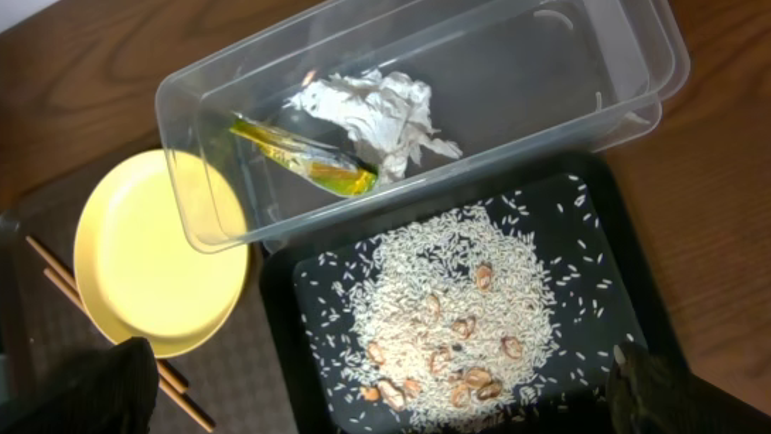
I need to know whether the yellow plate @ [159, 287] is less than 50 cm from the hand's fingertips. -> yes
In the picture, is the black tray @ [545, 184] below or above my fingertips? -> above
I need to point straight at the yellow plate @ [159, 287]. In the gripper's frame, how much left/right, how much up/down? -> left 20.5 cm, down 17.0 cm
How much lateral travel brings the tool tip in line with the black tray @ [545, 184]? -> right 12.6 cm
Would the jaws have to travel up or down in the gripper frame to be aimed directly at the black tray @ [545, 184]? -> down
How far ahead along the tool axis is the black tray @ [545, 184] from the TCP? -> roughly 25.4 cm
